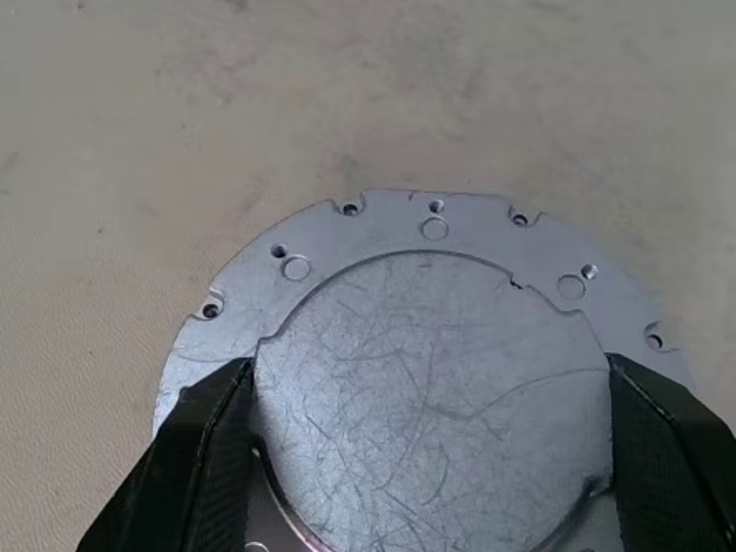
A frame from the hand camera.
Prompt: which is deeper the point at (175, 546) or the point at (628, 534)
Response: point at (628, 534)

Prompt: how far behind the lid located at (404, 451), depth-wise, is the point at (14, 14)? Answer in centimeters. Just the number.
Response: 10.4

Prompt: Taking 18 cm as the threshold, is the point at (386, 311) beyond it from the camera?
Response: nope

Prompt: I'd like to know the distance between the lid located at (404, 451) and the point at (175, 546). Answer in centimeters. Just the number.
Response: 3.9

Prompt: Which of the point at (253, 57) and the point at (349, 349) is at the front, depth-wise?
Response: point at (349, 349)

